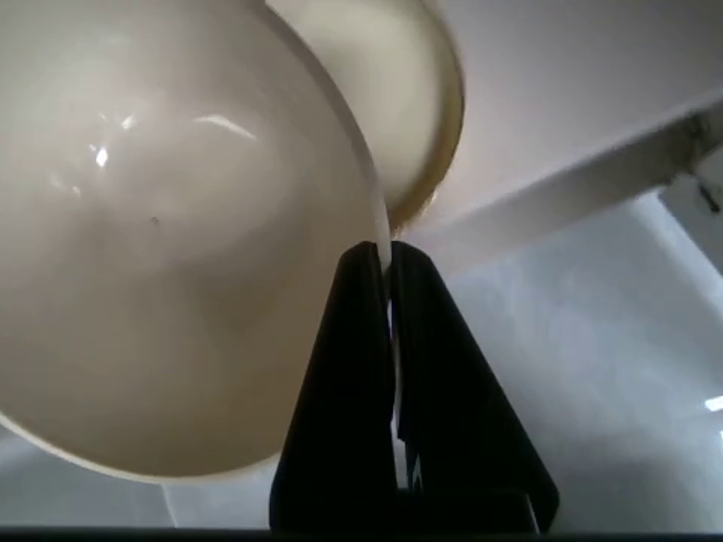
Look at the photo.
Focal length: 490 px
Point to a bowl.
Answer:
[124, 240]
